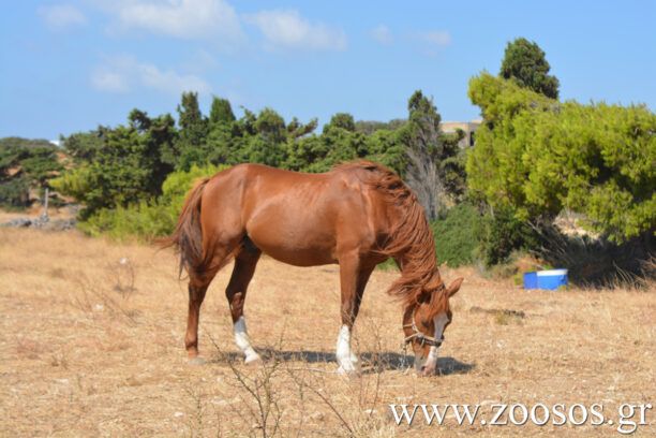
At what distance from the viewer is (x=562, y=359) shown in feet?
24.4

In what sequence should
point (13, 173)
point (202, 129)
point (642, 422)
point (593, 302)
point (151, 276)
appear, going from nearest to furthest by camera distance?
point (642, 422) → point (593, 302) → point (151, 276) → point (202, 129) → point (13, 173)

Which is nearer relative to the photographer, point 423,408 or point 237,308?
point 423,408

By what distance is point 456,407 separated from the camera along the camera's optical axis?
554 cm

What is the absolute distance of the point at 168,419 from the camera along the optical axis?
5.45m

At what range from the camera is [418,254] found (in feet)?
22.9

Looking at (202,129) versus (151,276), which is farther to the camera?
(202,129)

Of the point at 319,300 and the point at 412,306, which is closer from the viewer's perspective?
the point at 412,306

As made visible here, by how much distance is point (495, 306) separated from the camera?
472 inches

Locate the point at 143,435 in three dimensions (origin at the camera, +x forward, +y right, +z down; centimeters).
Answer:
(508, -120, 140)

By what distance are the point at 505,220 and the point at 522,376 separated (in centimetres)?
1086

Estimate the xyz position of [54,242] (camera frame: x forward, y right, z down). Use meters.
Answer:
(20.67, -7.25, 0.61)

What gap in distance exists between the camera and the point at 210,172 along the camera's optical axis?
21750 millimetres

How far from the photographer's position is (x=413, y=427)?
5.12m

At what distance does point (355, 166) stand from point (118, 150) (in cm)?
1933

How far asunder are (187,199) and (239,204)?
27.8 inches

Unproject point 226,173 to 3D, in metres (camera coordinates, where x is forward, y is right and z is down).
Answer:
(8.07, -1.05, -0.47)

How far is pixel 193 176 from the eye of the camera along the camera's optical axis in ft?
73.3

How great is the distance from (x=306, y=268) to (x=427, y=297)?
11.5 metres

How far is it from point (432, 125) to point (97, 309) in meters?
12.3

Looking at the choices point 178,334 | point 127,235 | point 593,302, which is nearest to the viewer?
point 178,334

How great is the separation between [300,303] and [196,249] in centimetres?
374

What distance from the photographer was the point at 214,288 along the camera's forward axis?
525 inches
